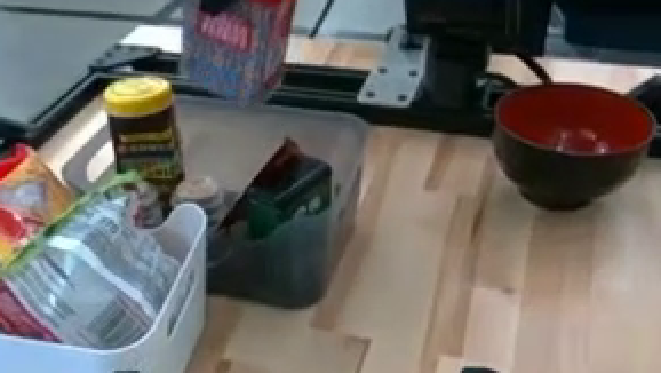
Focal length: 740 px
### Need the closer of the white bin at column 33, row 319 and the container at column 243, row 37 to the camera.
the white bin

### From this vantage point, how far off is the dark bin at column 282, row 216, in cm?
46.8 cm

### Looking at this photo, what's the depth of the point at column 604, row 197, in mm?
629 mm

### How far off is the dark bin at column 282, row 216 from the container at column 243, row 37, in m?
0.114 m

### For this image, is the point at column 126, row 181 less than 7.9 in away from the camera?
no

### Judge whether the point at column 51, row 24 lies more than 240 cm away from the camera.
yes

